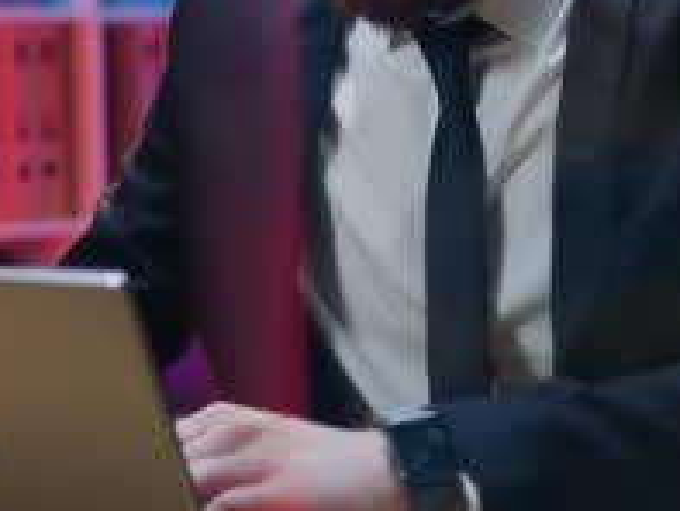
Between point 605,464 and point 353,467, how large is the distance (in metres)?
0.17

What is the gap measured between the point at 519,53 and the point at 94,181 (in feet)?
9.75

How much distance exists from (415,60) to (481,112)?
7 cm

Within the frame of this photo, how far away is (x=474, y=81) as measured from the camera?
5.87 feet

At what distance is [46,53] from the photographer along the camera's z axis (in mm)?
4640

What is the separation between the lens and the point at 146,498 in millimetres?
1200

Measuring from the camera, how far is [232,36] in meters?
1.92

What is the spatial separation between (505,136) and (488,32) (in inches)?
3.1

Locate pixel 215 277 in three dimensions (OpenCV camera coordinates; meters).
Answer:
(-0.09, 0.02, 1.89)

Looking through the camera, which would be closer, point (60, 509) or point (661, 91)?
point (60, 509)

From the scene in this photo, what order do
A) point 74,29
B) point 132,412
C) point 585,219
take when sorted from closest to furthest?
point 132,412 < point 585,219 < point 74,29

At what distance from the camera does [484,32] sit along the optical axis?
179 centimetres

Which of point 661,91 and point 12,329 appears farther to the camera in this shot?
point 661,91

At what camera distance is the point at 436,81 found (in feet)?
5.78

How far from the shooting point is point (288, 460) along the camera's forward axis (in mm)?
1383

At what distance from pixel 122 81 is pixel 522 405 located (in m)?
3.35

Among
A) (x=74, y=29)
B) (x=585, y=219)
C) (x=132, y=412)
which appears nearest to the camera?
(x=132, y=412)

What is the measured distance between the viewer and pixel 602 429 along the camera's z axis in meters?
1.49

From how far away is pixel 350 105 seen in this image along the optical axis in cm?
184

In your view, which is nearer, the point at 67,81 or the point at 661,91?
the point at 661,91

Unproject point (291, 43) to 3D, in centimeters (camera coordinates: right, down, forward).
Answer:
(-4, -16, 189)

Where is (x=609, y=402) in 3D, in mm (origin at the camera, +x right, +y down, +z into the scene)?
(164, 89, 1508)

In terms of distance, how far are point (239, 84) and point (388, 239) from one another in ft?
0.63
